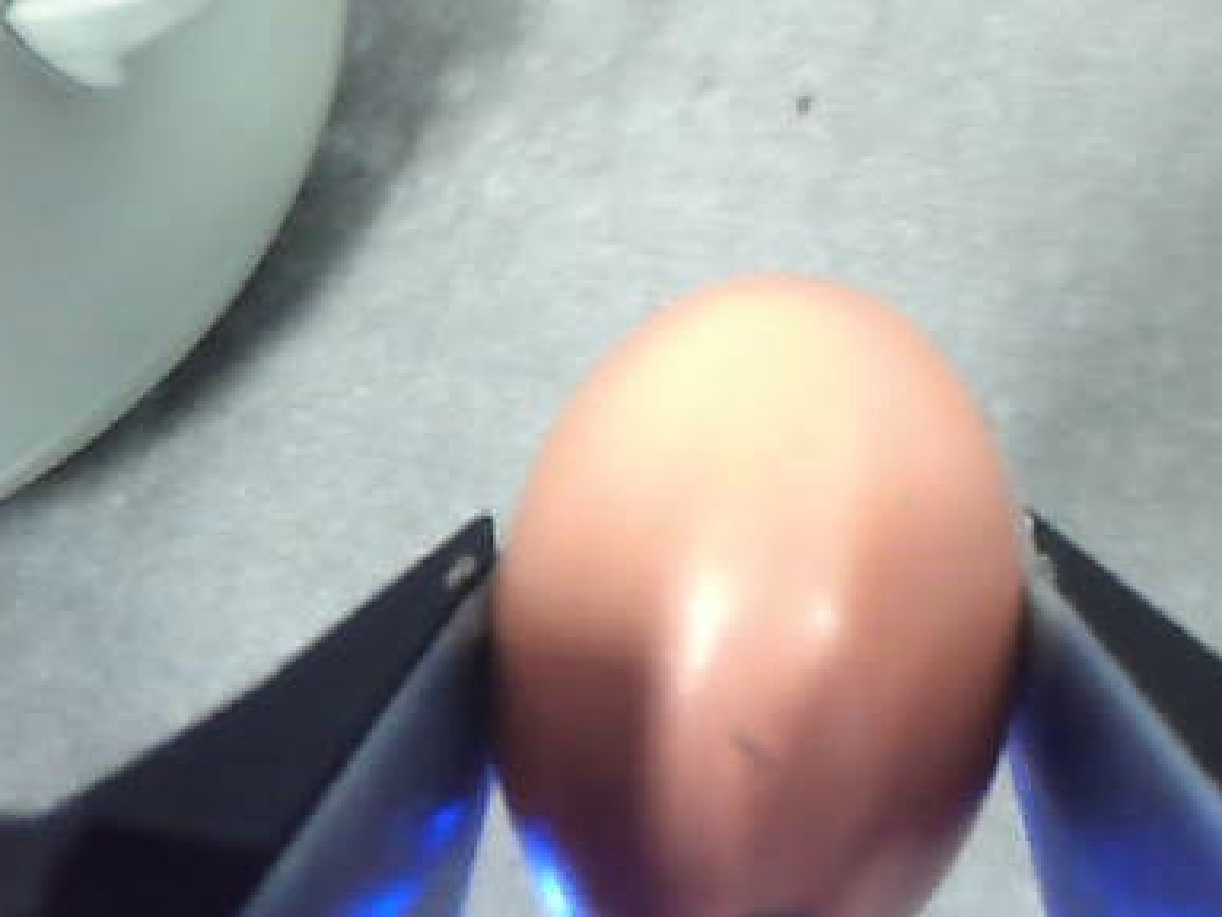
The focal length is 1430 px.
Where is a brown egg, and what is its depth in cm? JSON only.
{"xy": [762, 590], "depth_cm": 10.2}
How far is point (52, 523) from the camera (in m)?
0.32
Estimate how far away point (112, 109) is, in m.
0.24
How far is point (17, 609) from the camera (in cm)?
31.2
